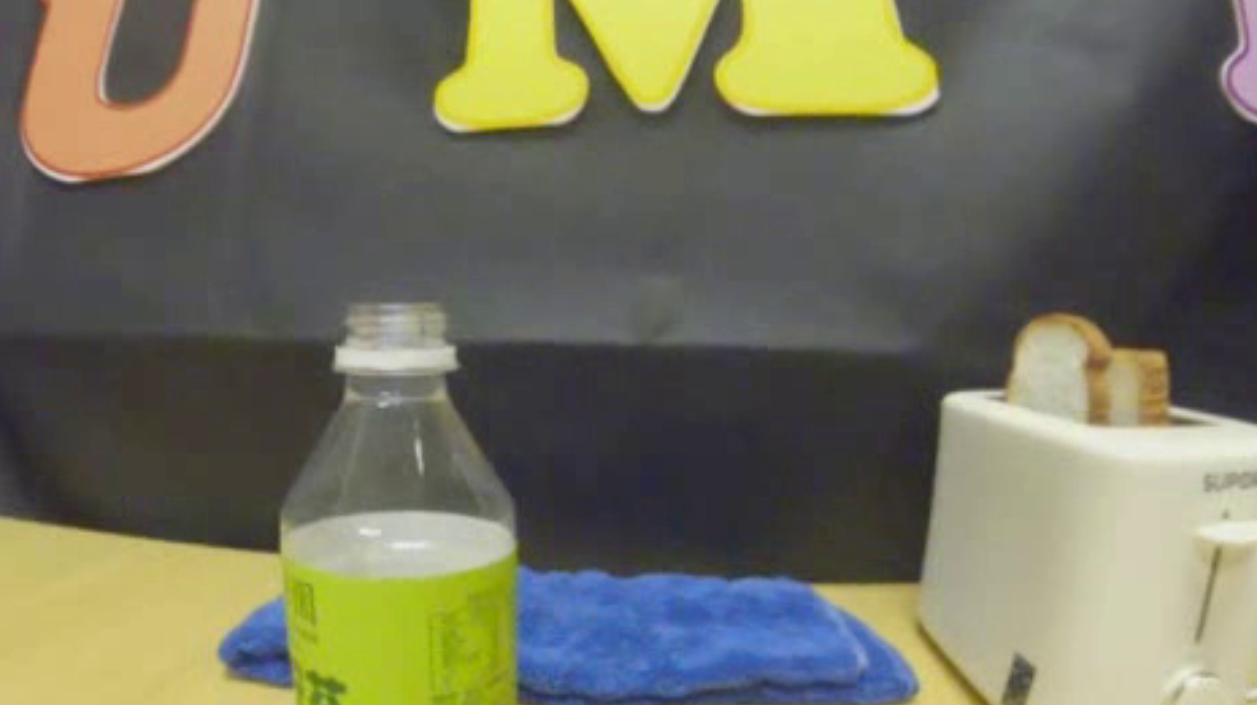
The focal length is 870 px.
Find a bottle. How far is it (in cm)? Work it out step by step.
Position in the image: (396, 514)
Edges: (287, 628), (514, 628)
Apparent size = 514 - 287 = 227 px
Actual size ≈ 5.9 cm
Distance = focal length × actual size / apparent size = 870 × 5.9 / 227 = 22.6 cm
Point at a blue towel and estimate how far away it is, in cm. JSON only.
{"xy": [650, 641], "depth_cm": 45.2}
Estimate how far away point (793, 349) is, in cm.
54.7
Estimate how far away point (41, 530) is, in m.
0.740
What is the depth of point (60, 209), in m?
0.775
